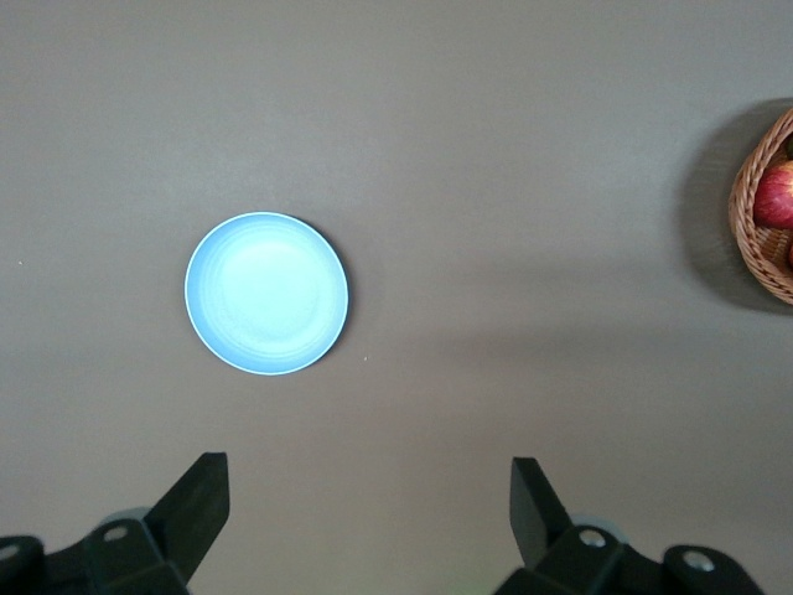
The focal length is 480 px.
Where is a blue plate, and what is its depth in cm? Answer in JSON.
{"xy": [265, 282], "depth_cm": 59.5}
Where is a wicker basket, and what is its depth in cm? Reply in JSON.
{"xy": [763, 247], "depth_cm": 56.7}
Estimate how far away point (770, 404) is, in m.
0.612
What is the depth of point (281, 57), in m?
0.554
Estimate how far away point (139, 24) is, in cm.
55.2
